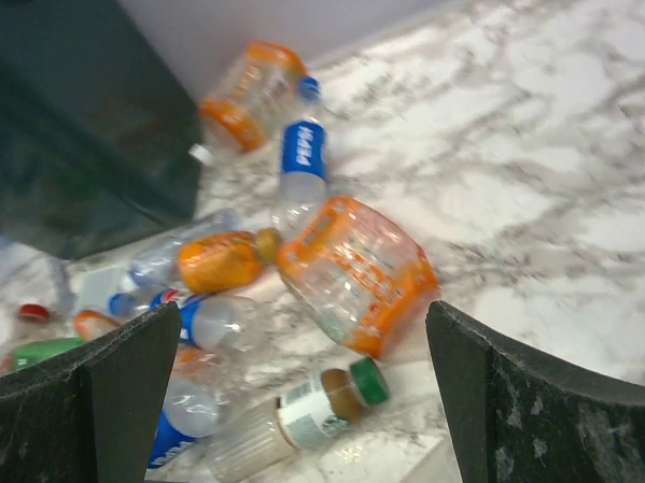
If the photo were rotated 360 degrees, which side would the small orange bottle at (224,260) end up on, left or right? left
If the aim is to nudge the green cap at (368,378) so it ends up further from the small orange bottle at (224,260), should the gripper contact the green cap at (368,378) on its right or left side from the camera's perspective? left
To bring the green cap at (368,378) within the gripper's grasp, should the gripper travel toward the camera image's right side? yes
